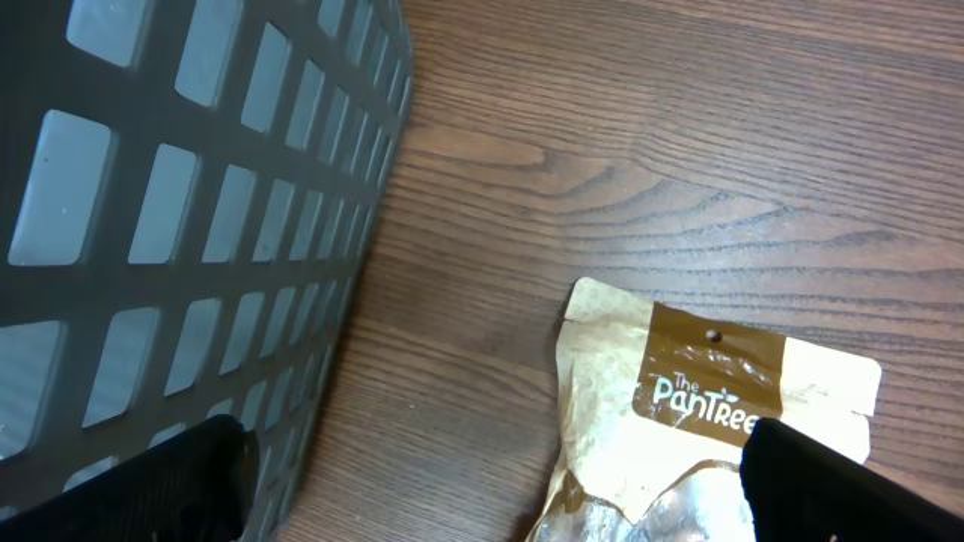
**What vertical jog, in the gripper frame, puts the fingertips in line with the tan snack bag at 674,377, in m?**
Down 0.083 metres.

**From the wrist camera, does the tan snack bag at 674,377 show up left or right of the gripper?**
Right.

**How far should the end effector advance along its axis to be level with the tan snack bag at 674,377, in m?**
0.127 metres.

